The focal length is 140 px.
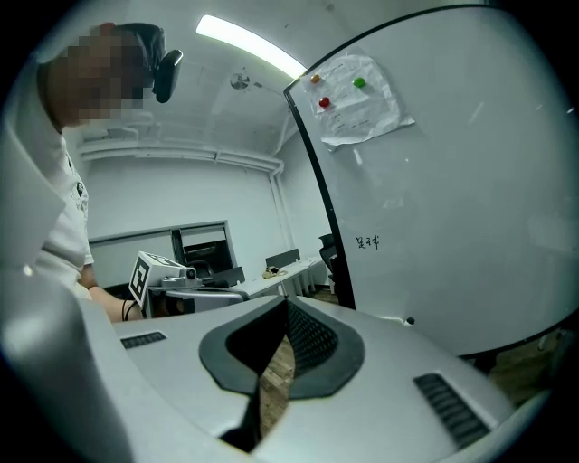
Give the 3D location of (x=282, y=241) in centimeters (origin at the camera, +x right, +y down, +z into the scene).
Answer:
(-14.7, 28.6, 283.4)

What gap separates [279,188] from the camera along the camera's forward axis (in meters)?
3.013

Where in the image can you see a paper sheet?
(358,100)

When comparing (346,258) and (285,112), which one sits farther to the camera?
(285,112)

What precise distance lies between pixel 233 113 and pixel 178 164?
1.294 metres

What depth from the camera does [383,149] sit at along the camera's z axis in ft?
0.742

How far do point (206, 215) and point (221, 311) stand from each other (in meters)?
2.313

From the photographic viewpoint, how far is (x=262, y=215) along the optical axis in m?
2.670

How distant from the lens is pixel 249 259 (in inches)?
89.17

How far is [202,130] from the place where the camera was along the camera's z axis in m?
1.959

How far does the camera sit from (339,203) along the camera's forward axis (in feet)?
1.018

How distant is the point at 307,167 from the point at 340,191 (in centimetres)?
252.4

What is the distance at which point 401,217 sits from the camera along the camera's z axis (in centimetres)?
22.6

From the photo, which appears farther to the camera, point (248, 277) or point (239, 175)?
point (239, 175)

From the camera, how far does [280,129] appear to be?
2601 mm

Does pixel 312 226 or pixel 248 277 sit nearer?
pixel 248 277

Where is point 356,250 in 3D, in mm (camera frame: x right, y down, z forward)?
(155, 51, 296)

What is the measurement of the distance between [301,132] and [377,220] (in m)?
0.315
